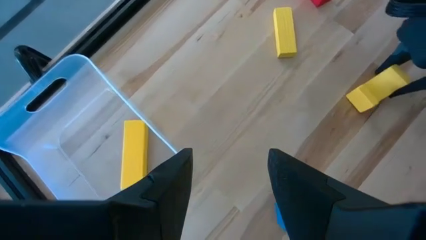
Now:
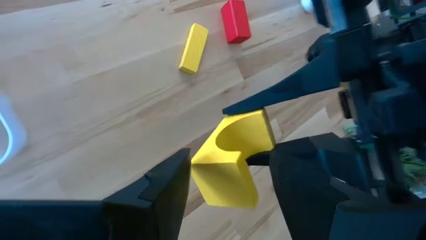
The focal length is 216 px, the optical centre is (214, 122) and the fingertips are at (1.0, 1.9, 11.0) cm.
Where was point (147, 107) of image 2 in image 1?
[265, 103]
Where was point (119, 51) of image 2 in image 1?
[223, 68]
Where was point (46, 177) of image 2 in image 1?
[209, 188]
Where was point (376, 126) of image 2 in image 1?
out of view
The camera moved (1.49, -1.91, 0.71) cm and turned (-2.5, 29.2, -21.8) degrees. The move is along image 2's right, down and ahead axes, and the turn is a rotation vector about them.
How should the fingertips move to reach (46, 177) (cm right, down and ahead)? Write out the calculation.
Same point in image 1: (209, 188)
Lens distortion: small
With the camera's turn undone = (209, 188) rotated by (2.5, -29.2, 21.8) degrees = (61, 158)
Disparity in y = 158 - 177 = -19 px
Pixels from centre = 158 - 122 = 36 px
Depth = (focal length × move down - pixels from centre × move ahead) / disparity = (216 × (-1.91) - 36 × 0.71) / (-19) = (-412.56 - 25.56) / (-19) = -438.12 / (-19) = 23.1 cm
Right of the camera ≈ -18.2 cm
Down from the camera ≈ 5.9 cm
From the fingertips = (right, down, depth) - fingertips = (-18.2, 5.9, 23.1) - (1.0, 1.9, 11.0) = (-19.2, 4.0, 12.1) cm
Between the fingers? no
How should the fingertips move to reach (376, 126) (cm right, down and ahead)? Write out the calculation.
Same point in image 1: out of view, so can't triangulate
Depth by eye ≈ 12.3 cm
Right of the camera = (x - centre x) × depth / focal length = (376 - 214) × 12.3 / 216 = 9.2 cm
Down from the camera = (y - centre y) × depth / focal length = (126 - 122) × 12.3 / 216 = 0.2 cm
From the fingertips = (right, down, depth) - fingertips = (9.2, 0.2, 12.3) - (1.0, 1.9, 11.0) = (8.2, -1.7, 1.3) cm
Between the fingers? no
